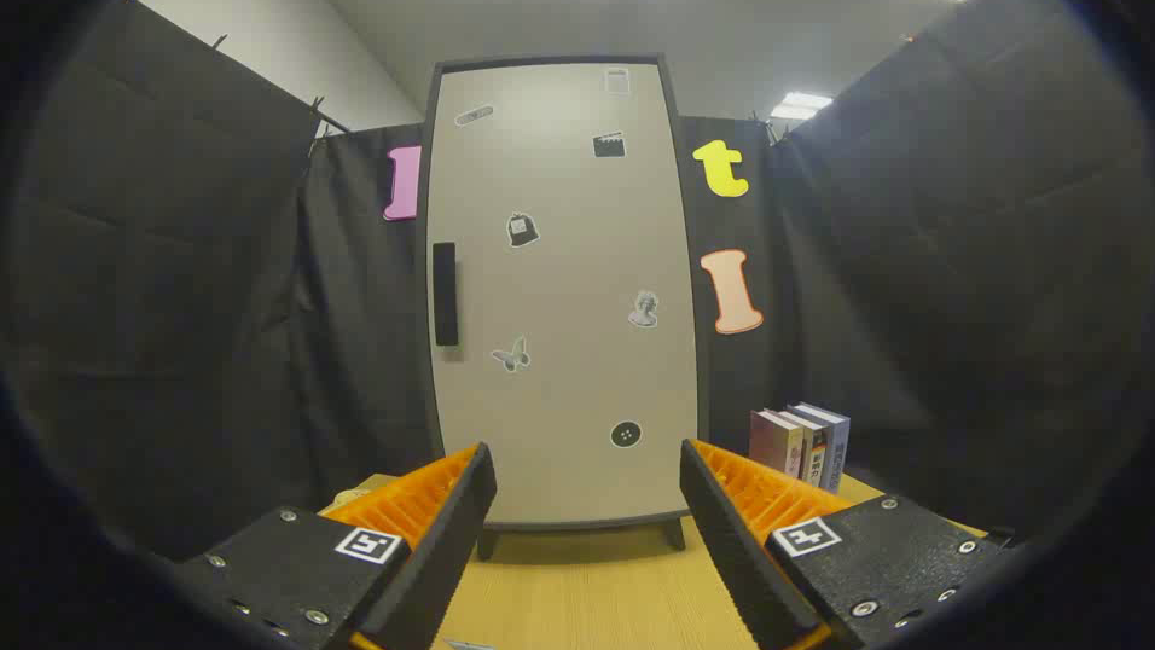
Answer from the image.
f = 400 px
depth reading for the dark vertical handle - 487 mm
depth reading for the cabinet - 512 mm
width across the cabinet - 352 mm
